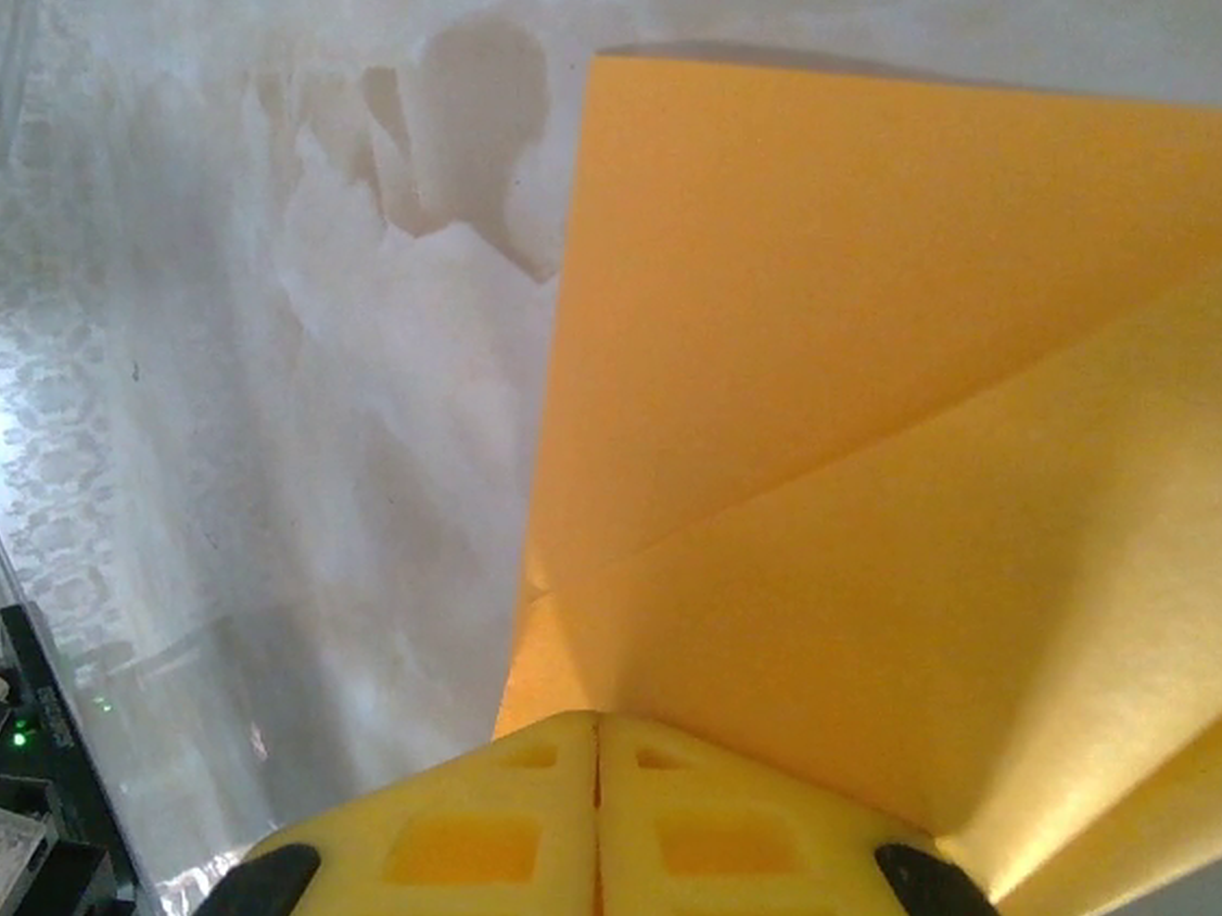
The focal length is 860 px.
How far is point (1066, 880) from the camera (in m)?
0.061
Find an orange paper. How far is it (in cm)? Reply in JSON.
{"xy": [914, 495], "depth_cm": 6.5}
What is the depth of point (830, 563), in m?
0.071
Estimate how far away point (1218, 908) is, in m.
0.055
